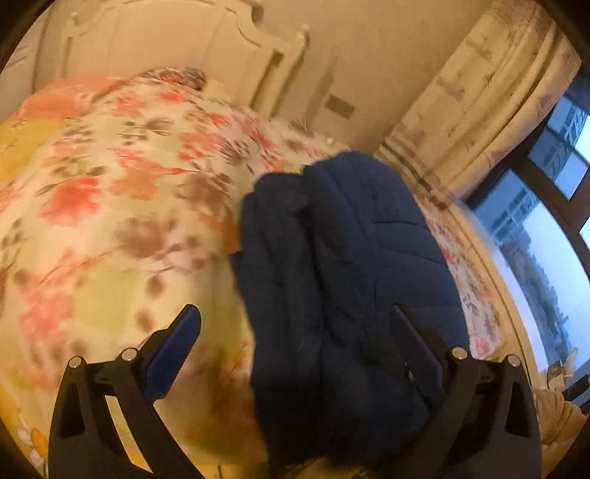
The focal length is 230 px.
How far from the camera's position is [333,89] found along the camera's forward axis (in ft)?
3.321

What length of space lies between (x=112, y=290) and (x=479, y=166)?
3.312 ft

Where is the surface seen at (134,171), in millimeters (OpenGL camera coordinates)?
(-179, 79, -201)

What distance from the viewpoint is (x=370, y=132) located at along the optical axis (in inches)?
47.93

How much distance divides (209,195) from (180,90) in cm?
32.8

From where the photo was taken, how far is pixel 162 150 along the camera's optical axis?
238 mm

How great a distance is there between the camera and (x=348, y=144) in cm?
127.1

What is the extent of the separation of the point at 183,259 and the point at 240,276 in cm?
5.7

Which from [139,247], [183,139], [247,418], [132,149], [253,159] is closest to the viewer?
[247,418]

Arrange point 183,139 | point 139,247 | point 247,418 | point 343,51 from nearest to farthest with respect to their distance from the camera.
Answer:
1. point 247,418
2. point 139,247
3. point 183,139
4. point 343,51

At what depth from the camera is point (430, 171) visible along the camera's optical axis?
2.846ft

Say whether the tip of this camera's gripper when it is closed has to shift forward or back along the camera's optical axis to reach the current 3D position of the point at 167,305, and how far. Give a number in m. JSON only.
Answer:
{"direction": "forward", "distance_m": 0.026}

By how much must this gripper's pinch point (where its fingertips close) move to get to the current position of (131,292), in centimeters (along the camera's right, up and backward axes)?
(-12.9, -0.5, -1.5)

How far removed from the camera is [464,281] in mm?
490

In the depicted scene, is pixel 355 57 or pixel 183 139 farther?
pixel 355 57

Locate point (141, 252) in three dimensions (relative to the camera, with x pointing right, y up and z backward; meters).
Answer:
(-0.131, -0.009, -0.166)

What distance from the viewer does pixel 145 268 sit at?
16.1cm

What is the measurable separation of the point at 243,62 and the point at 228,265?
108.0 cm

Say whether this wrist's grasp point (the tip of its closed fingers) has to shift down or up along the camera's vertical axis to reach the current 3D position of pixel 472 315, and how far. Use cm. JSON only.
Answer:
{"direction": "down", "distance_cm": 14.3}

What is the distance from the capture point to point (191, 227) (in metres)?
0.207

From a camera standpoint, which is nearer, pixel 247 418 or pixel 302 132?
pixel 247 418

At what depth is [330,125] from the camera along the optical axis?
1.174m

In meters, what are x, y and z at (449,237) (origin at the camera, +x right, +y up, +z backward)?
(0.525, 0.015, -0.640)

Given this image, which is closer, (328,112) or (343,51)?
(343,51)

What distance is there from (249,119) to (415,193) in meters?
0.849

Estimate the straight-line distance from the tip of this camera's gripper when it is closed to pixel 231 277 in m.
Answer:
0.111

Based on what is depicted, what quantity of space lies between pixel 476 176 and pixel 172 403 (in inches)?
39.90
